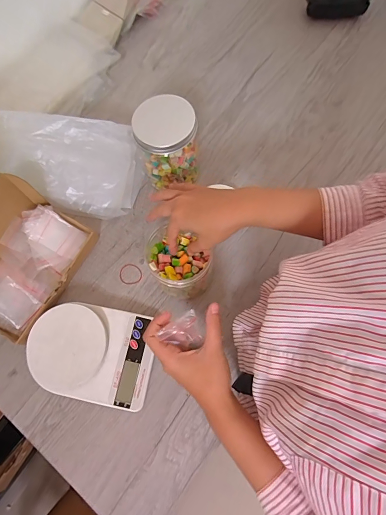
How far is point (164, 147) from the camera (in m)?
0.468
